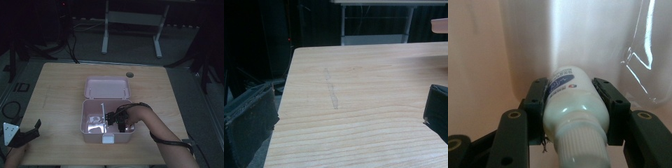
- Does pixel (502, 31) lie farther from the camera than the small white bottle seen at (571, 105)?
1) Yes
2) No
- 1) Yes
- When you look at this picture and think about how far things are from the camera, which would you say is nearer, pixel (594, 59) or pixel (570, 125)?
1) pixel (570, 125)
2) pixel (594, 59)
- 1) pixel (570, 125)
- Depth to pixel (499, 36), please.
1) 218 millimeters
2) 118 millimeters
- 2) 118 millimeters
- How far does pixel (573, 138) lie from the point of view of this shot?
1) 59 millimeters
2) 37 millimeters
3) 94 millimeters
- 1) 59 millimeters
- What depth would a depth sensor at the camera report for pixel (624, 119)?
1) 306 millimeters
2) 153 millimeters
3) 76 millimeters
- 3) 76 millimeters
